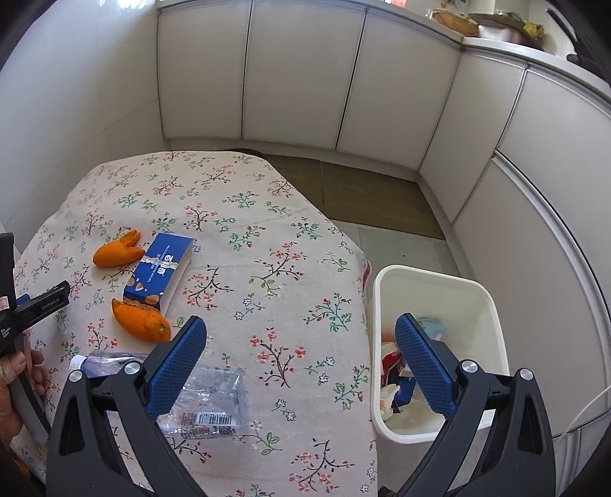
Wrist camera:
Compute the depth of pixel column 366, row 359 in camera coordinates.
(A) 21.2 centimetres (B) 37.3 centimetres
A
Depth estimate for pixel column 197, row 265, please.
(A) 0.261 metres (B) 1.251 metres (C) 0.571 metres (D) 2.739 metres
A
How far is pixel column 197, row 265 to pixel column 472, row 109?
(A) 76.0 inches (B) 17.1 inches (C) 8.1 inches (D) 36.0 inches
D
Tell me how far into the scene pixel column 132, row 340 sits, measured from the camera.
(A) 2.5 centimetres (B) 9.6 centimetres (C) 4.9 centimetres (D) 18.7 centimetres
D
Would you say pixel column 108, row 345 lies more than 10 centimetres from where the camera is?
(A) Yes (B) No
A
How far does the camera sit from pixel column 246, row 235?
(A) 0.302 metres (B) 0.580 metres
A
